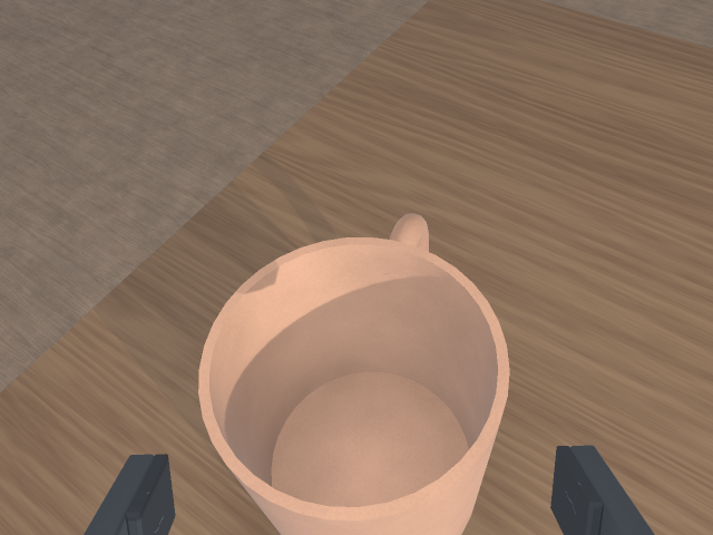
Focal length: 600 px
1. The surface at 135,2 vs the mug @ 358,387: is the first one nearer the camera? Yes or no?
No
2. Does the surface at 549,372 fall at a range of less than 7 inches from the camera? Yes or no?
No
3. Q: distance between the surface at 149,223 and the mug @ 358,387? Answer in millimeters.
1299 millimeters
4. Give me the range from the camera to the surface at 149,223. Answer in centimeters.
144.4 centimeters
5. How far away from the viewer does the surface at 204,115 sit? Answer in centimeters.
167.0 centimeters
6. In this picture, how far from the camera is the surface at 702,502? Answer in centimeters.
22.3 centimeters
